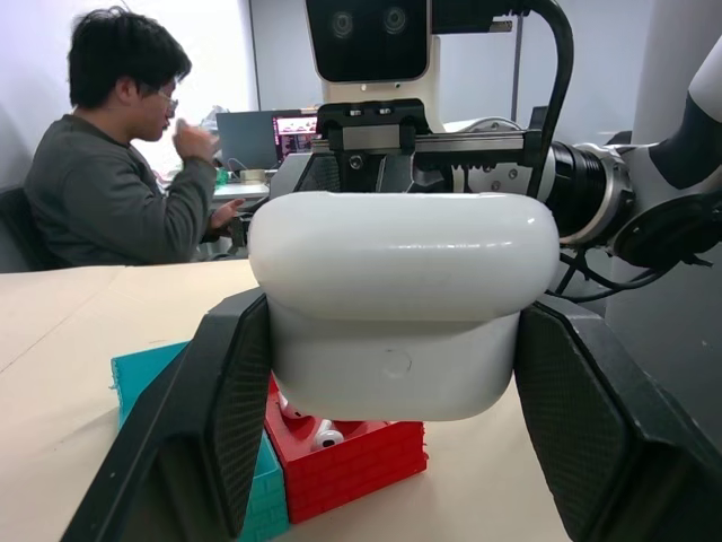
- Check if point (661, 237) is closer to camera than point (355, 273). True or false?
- false
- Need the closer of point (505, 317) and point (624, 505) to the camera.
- point (624, 505)
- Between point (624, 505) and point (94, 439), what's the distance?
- roughly 33.7 cm
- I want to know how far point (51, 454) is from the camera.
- roughly 29.2 cm
